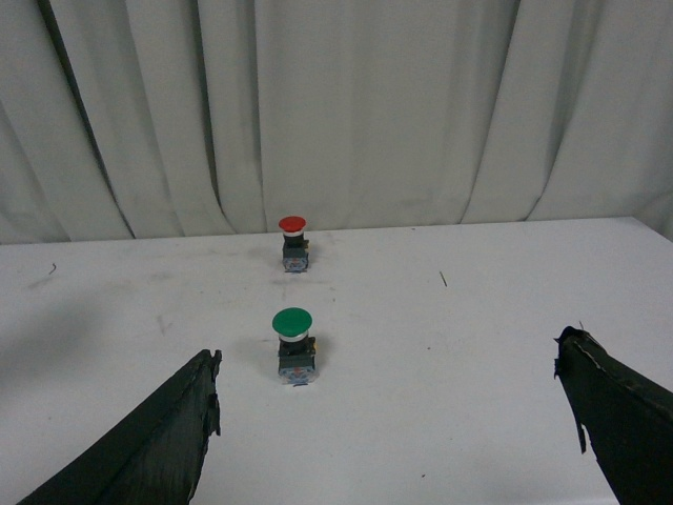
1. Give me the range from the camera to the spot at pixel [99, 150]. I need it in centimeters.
60.6 centimeters
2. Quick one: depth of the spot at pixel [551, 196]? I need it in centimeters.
69.1 centimeters
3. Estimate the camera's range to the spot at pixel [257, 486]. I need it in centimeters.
34.0 centimeters
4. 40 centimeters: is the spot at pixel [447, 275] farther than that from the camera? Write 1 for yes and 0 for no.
1
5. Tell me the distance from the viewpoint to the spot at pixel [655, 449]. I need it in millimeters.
73 millimeters
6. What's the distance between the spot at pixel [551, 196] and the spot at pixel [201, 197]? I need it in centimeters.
57.1 centimeters
